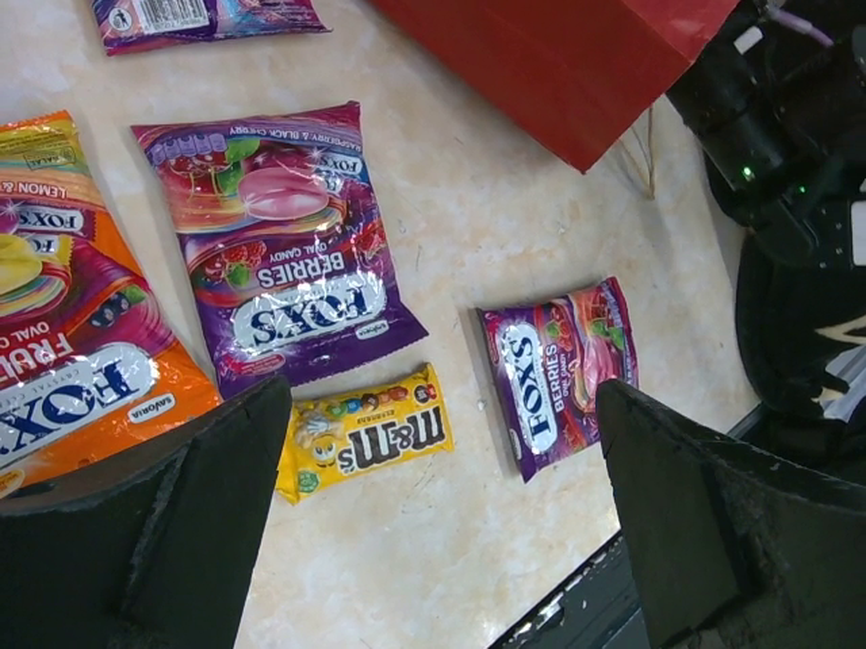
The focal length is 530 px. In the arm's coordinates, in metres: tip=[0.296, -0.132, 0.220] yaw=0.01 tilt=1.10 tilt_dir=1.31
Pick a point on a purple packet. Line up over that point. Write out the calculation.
Purple packet: pixel (275, 210)
Spot straight below the gripper: (292, 404)
Offset right in the image: about -0.022 m
Offset up in the image: about 0.113 m
Image right, in the arm's axes = (cos(yaw), sin(yaw)) = (cos(0.01), sin(0.01)) = (1.000, 0.010)
Image up, in the arm's axes = (-sin(yaw), cos(yaw)) = (-0.010, 1.000)
Move = offset right * image right + offset up * image up = -0.022 * (1.000, 0.010) + 0.113 * (-0.010, 1.000) = (-0.023, 0.113) m
New position = tip + move = (0.296, -0.132) + (-0.023, 0.113) = (0.273, -0.019) m
Distance to move = sqrt((-0.023)^2 + 0.113^2) = 0.115 m
Already lined up (within 0.02 m)? 0.115 >= 0.02, so no
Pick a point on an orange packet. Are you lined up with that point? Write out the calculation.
Orange packet: pixel (98, 377)
Spot straight below the gripper: (292, 404)
Offset right in the image: about -0.103 m
Offset up in the image: about 0.011 m
Image right, in the arm's axes = (cos(yaw), sin(yaw)) = (cos(0.01), sin(0.01)) = (1.000, 0.010)
Image up, in the arm's axes = (-sin(yaw), cos(yaw)) = (-0.010, 1.000)
Move = offset right * image right + offset up * image up = -0.103 * (1.000, 0.010) + 0.011 * (-0.010, 1.000) = (-0.103, 0.010) m
New position = tip + move = (0.296, -0.132) + (-0.103, 0.010) = (0.193, -0.122) m
Distance to move = sqrt((-0.103)^2 + 0.010^2) = 0.103 m
Lined up (within 0.02 m)? 0.103 >= 0.02, so no
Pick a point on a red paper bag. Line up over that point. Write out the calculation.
Red paper bag: pixel (573, 68)
Spot straight below the gripper: (292, 404)
Offset right in the image: about 0.123 m
Offset up in the image: about 0.192 m
Image right, in the arm's axes = (cos(yaw), sin(yaw)) = (cos(0.01), sin(0.01)) = (1.000, 0.010)
Image up, in the arm's axes = (-sin(yaw), cos(yaw)) = (-0.010, 1.000)
Move = offset right * image right + offset up * image up = 0.123 * (1.000, 0.010) + 0.192 * (-0.010, 1.000) = (0.121, 0.193) m
New position = tip + move = (0.296, -0.132) + (0.121, 0.193) = (0.417, 0.061) m
Distance to move = sqrt(0.121^2 + 0.193^2) = 0.228 m
Already lined up (within 0.02 m)? 0.228 >= 0.02, so no
